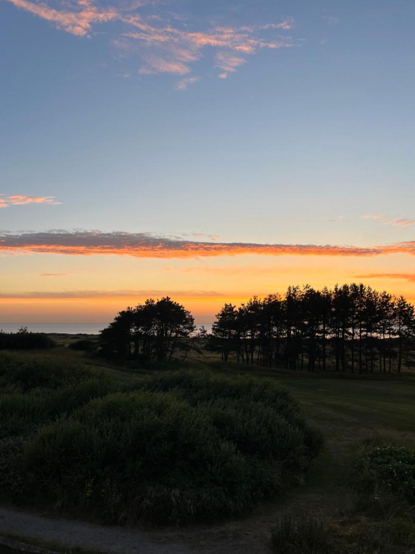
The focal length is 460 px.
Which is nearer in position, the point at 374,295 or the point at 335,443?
the point at 335,443

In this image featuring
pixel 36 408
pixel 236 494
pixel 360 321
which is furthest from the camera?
pixel 360 321

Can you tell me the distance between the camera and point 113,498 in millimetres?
10059

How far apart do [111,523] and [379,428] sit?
12215 mm

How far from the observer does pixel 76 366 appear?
24062mm

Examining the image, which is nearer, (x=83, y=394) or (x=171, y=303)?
(x=83, y=394)

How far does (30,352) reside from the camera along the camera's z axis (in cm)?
5040

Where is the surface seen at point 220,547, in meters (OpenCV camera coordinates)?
(0.24, 5.27, 8.89)

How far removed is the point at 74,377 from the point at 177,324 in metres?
38.3

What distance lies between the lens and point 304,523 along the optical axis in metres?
8.77

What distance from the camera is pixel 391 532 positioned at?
8.78 m

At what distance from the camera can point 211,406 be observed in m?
15.7

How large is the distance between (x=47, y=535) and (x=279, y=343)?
58.0 m

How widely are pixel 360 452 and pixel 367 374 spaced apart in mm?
39990

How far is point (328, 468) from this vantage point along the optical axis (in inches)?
551

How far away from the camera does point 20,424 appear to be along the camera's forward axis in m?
14.4

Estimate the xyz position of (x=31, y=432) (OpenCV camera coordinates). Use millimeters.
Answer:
(-5264, 4675, 13639)

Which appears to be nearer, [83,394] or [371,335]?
[83,394]

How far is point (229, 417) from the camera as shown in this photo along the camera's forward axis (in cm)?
1385

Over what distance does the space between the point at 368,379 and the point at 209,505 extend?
39398 millimetres

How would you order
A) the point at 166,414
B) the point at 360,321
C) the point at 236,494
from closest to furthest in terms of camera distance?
the point at 236,494, the point at 166,414, the point at 360,321

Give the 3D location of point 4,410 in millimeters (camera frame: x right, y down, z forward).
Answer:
(-6936, 4584, 15583)

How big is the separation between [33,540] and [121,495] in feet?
6.88
